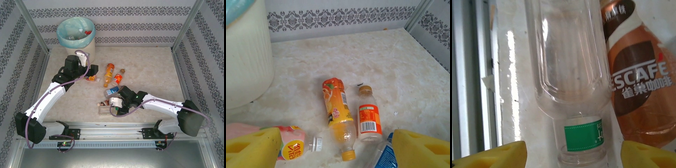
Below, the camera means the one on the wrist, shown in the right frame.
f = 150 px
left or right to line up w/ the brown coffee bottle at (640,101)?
right

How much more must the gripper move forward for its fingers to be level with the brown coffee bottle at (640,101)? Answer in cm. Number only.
2.4

